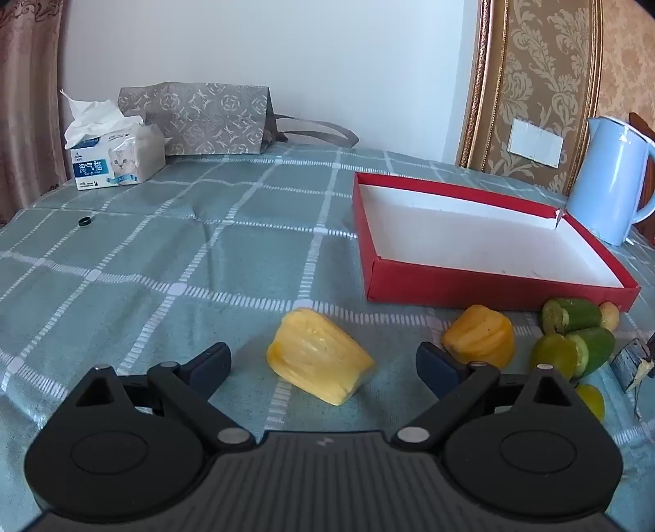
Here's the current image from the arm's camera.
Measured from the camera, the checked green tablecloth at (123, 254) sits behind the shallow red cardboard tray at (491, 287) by 39 mm.
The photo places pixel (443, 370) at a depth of 107 mm.
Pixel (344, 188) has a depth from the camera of 384 mm.
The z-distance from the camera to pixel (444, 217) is 331 mm.
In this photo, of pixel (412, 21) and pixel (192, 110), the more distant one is pixel (412, 21).
